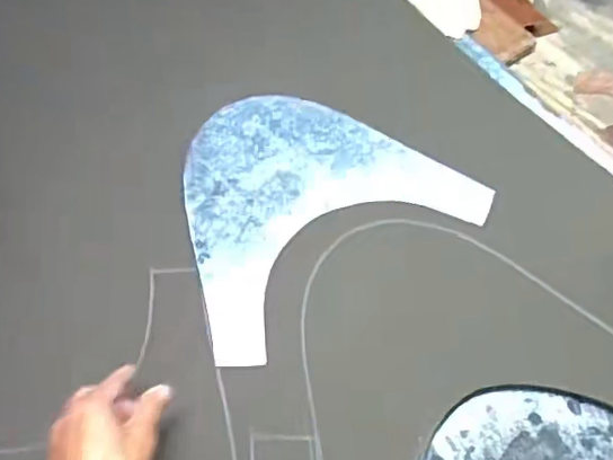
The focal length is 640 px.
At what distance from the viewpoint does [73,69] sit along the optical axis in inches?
29.16

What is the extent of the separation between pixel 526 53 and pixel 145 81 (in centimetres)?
45.6

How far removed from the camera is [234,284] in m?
0.600

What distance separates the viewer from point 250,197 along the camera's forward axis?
2.151 ft

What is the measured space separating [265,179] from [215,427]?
0.849 feet

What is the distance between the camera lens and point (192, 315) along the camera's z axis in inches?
23.19

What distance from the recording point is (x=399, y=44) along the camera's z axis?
2.500 ft

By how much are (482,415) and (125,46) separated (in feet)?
1.859

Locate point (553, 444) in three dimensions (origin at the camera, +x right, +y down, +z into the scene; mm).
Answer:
(193, 168, 511)

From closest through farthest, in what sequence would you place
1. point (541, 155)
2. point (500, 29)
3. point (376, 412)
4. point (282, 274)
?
point (376, 412) < point (282, 274) < point (541, 155) < point (500, 29)

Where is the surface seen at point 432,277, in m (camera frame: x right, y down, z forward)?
(0.113, 0.043, 0.587)

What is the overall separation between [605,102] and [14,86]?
2.160ft

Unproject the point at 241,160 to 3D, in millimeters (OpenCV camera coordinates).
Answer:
(-69, -74, 683)

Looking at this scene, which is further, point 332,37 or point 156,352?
point 332,37

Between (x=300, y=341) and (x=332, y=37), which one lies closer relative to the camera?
(x=300, y=341)

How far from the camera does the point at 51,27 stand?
2.382 ft

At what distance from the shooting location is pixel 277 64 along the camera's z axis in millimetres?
796

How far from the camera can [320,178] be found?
66.1 centimetres

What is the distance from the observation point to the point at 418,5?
0.785m

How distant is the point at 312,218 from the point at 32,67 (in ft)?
1.219

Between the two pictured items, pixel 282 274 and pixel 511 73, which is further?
pixel 511 73

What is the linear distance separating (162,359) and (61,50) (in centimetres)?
39.6

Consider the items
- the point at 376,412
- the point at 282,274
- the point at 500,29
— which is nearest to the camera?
the point at 376,412
